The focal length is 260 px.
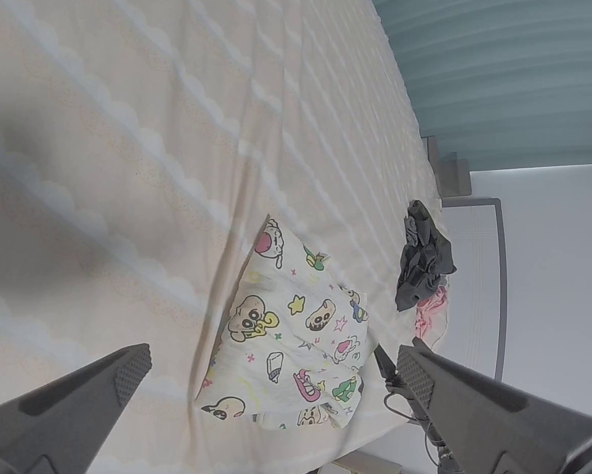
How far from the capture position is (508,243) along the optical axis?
1456 mm

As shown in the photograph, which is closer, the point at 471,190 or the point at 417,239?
the point at 417,239

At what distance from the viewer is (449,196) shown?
6.028ft

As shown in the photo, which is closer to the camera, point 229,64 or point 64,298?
point 64,298

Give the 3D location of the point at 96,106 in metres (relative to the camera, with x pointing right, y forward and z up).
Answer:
(-0.138, 0.139, 0.090)

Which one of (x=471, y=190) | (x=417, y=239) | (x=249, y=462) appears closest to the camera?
(x=249, y=462)

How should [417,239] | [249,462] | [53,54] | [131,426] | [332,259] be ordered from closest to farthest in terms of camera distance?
[53,54] < [131,426] < [249,462] < [332,259] < [417,239]

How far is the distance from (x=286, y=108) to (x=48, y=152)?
0.904ft

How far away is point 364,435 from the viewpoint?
2.000 feet

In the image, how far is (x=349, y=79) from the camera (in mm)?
520

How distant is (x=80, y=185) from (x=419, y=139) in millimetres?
1452

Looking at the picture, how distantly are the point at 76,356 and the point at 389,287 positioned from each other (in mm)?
690

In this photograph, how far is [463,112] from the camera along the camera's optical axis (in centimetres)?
144.3

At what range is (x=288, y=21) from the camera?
1.088 feet

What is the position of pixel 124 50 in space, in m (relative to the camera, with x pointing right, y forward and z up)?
(-0.132, 0.150, 0.145)

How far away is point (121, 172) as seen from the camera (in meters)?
0.159

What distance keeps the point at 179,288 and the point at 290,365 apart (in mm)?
132

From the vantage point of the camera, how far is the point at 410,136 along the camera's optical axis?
1.064 metres

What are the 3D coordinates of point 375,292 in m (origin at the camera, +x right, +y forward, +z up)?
(0.184, 0.598, -0.128)

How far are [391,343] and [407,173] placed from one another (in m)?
0.600

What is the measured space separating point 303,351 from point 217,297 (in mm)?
109

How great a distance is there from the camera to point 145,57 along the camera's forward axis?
0.543 feet

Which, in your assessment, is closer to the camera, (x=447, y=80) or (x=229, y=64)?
(x=229, y=64)
